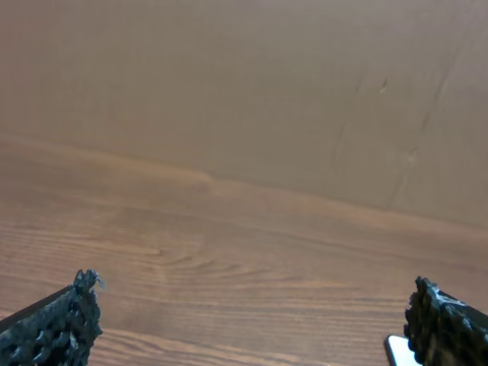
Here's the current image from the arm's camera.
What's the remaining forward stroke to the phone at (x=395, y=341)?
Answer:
About 17.5 cm along the axis.
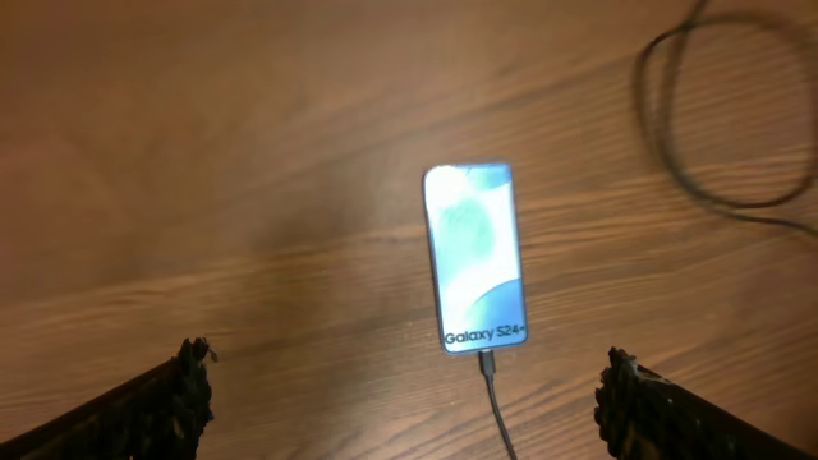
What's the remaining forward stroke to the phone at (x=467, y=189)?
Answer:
About 26.3 cm along the axis.
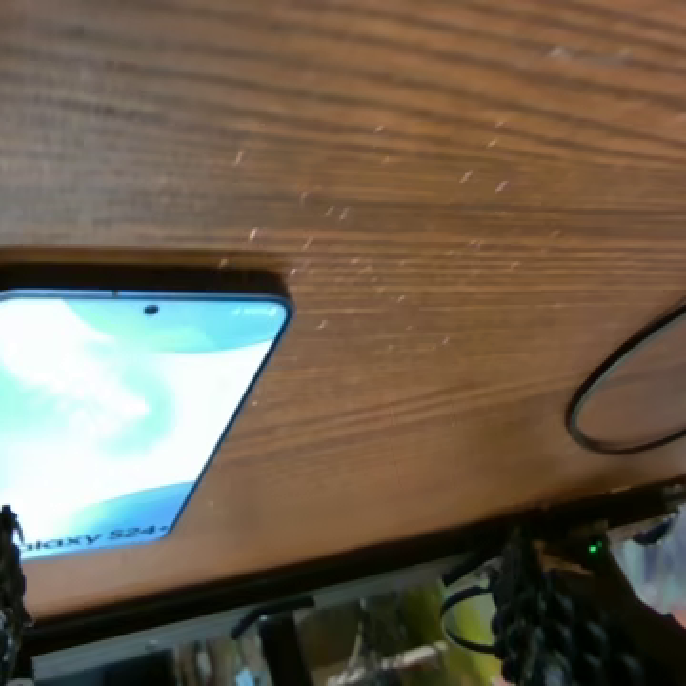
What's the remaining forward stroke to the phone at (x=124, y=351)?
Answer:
About 6.8 cm along the axis.
